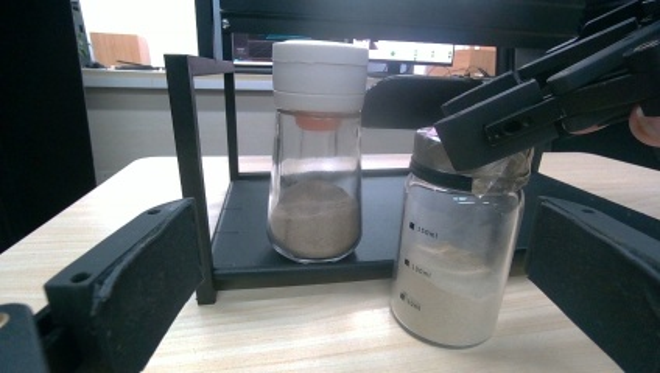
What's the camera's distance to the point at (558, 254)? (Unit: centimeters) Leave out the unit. 8.7
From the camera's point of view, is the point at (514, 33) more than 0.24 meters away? yes
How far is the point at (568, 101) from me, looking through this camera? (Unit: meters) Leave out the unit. 0.148
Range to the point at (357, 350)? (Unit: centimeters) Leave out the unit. 20.6
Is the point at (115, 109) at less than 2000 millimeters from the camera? yes
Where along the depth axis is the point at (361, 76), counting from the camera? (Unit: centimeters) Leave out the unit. 22.3
